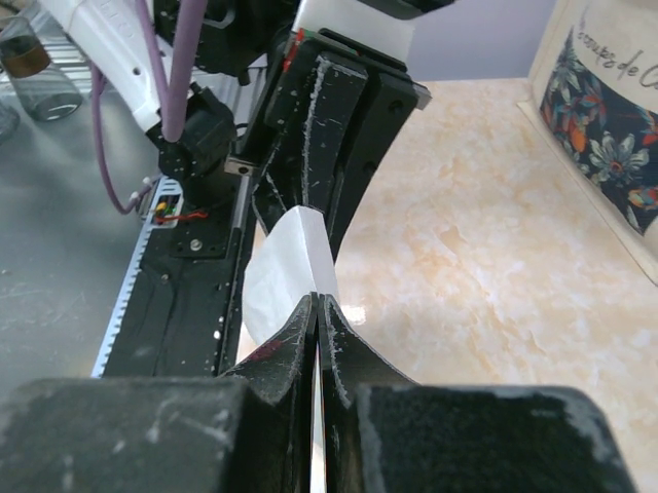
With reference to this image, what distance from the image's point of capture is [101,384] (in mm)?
33

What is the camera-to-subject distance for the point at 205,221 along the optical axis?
51.3 centimetres

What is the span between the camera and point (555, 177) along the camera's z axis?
1.745ft

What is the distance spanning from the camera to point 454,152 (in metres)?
0.57

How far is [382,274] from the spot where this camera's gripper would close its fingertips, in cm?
32.2

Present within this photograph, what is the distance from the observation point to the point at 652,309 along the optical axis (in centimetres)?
42.0

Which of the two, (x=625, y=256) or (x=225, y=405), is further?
(x=625, y=256)

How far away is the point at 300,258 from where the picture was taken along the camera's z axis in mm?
163

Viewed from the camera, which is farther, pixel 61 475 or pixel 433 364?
pixel 433 364

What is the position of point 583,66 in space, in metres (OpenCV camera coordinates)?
(0.277, -0.200, 0.433)

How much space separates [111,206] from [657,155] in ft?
2.09

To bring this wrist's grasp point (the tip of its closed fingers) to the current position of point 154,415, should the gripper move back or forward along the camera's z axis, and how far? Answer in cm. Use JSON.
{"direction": "back", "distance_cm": 11.7}

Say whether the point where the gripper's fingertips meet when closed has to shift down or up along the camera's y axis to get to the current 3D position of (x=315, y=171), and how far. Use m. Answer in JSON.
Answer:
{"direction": "up", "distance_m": 0.058}

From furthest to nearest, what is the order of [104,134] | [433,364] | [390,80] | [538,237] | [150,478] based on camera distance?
[104,134] > [538,237] > [433,364] > [390,80] > [150,478]

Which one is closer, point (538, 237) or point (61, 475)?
point (61, 475)

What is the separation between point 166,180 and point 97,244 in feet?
0.42

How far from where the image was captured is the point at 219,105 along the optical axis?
0.43 m

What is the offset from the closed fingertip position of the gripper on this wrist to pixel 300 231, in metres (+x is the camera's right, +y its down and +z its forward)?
(-0.008, -0.028, 0.018)

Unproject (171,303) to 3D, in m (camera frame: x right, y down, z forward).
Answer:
(-0.178, 0.060, 0.452)

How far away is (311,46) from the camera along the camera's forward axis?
17.1 centimetres

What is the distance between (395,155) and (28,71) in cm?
58.6

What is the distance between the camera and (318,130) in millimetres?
184

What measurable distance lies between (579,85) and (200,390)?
547 millimetres

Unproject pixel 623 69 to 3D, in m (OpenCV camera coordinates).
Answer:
(0.285, -0.175, 0.385)

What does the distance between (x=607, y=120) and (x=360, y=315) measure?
33.7 centimetres

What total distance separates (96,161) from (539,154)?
643 mm

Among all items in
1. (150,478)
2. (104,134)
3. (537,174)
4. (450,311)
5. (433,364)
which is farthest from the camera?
(104,134)
